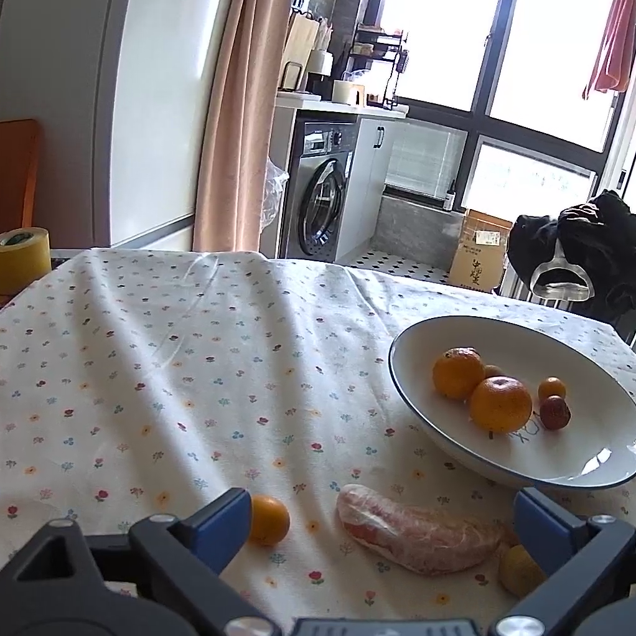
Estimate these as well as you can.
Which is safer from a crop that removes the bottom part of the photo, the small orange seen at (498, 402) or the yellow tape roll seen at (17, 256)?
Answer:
the yellow tape roll
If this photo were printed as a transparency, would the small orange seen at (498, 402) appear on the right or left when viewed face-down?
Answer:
left
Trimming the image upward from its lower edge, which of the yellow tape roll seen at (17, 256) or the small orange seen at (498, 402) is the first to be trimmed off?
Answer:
the small orange
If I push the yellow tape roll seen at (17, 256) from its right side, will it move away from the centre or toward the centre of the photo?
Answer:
away from the centre
